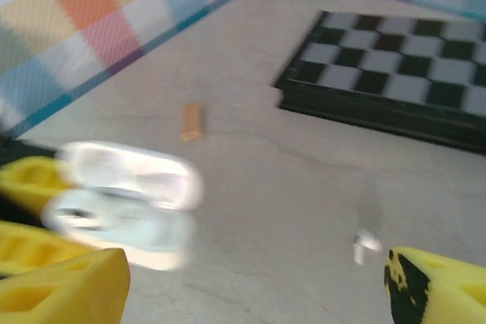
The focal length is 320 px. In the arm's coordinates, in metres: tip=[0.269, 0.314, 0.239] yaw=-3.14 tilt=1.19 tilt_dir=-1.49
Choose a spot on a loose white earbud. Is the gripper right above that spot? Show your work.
Loose white earbud: pixel (366, 245)
Spot straight below the gripper: below the picture
Offset right in the picture ≈ 0.063 m
Offset up in the picture ≈ 0.092 m
Picture right, in the arm's axes = (cos(yaw), sin(yaw)) = (cos(-3.14), sin(-3.14)) = (-1.000, -0.002)
Picture up, in the arm's axes = (-sin(yaw), cos(yaw)) = (0.002, -1.000)
Move = offset right × picture right + offset up × picture up = 0.063 × (-1.000, -0.002) + 0.092 × (0.002, -1.000) = (-0.063, -0.092) m
Target = tip + move = (0.269, 0.314) + (-0.063, -0.092) = (0.206, 0.222) m
Length of the move = √((-0.063)² + (-0.092)²) = 0.112 m
Lined up (within 0.02 m)? 0.112 ≥ 0.02, so no
